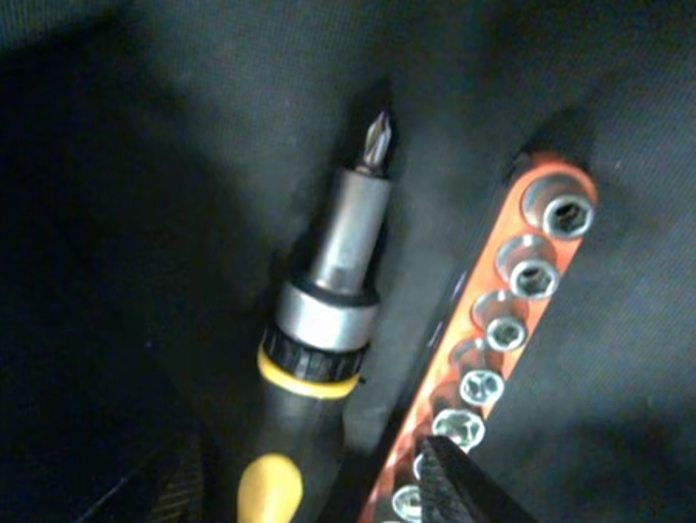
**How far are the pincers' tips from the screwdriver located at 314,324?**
2.7 centimetres

